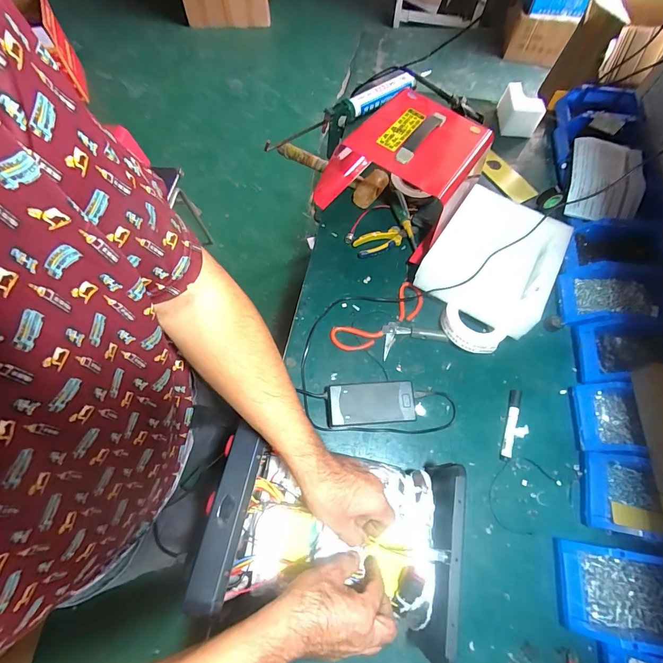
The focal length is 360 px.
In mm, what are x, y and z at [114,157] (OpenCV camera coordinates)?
(-133, -106, 220)

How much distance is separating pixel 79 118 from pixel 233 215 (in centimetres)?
160.3

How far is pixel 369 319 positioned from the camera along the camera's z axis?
28.78 inches

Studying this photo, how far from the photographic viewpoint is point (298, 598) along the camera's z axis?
1.189 ft

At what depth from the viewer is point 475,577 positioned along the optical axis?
0.556m

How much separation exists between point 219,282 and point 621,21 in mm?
1621

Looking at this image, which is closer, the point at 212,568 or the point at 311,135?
the point at 212,568

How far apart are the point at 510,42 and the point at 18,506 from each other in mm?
2976

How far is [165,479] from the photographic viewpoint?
1.197 feet

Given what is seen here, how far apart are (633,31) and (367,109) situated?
76.1cm

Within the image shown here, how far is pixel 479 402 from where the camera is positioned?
0.671 metres

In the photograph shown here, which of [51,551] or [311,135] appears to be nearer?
[51,551]

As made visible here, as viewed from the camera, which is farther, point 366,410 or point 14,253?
point 366,410

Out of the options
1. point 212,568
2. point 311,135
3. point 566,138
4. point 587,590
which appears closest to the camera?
point 212,568

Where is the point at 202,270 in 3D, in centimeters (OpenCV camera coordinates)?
(-11.2, -5.3, 31.4)

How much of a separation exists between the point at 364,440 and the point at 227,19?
96.80 inches

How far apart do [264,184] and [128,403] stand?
1714 mm

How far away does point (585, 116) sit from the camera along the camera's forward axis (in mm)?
926

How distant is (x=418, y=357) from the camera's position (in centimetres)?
70.6

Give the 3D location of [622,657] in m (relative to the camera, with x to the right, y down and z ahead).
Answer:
(0.401, 0.449, 0.496)

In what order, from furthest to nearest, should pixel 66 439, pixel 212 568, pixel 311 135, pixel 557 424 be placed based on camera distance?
1. pixel 311 135
2. pixel 557 424
3. pixel 212 568
4. pixel 66 439

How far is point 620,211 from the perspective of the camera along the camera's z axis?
845mm

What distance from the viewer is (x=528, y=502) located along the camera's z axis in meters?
0.601
